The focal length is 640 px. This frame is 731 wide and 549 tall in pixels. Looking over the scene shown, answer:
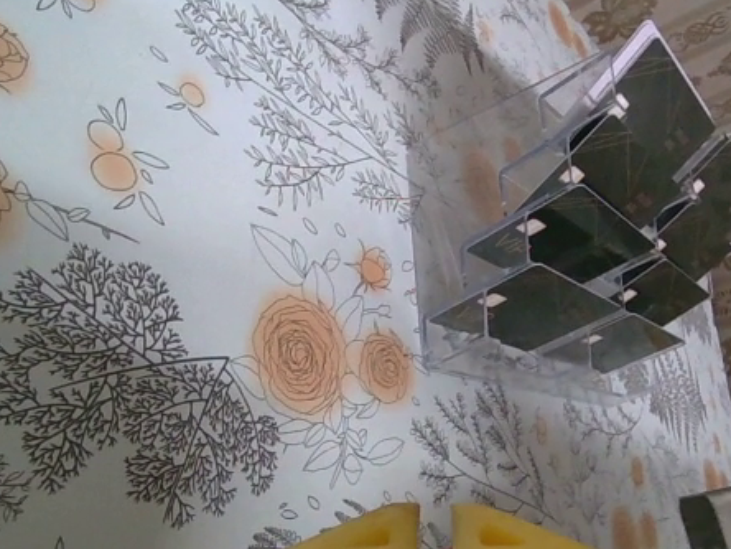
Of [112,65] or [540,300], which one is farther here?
[540,300]

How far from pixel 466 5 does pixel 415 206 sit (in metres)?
0.176

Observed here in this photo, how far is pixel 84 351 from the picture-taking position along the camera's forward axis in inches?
6.30

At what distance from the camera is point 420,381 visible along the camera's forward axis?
0.837ft

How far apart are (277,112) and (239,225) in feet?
0.170

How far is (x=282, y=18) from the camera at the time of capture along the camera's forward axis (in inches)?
9.98

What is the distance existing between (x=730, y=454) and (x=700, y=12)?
1.419 ft

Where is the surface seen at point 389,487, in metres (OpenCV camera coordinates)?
(0.009, 0.075, 0.224)

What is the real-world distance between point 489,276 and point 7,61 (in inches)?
6.84

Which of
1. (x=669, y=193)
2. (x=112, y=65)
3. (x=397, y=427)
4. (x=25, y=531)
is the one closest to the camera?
(x=25, y=531)

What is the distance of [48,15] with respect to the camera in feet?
0.589

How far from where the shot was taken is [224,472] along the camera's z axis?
178 mm

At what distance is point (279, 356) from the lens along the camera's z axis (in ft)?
0.670

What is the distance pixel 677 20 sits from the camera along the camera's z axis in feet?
2.017

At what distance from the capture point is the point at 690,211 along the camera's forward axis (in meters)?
0.315

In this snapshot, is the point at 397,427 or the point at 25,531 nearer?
the point at 25,531

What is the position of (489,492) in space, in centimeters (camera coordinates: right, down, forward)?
(5.4, 9.4, 26.9)

